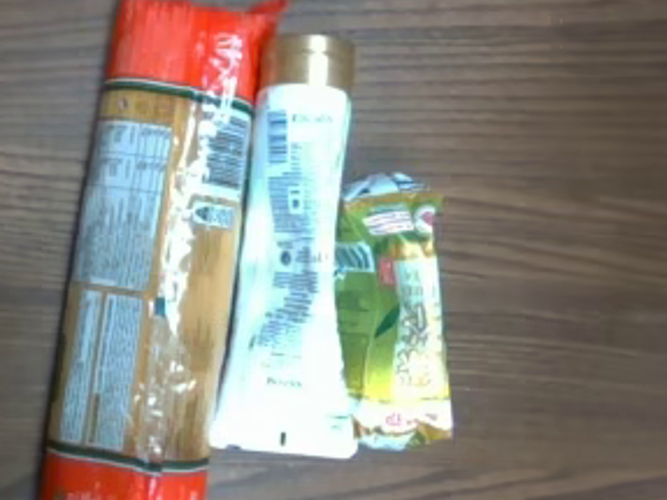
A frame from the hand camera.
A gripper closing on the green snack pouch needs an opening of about 2.0 in.
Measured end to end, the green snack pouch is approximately 5.5 in.
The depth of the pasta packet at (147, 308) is 14.2 in.
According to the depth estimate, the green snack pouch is 14.7 in from the camera.
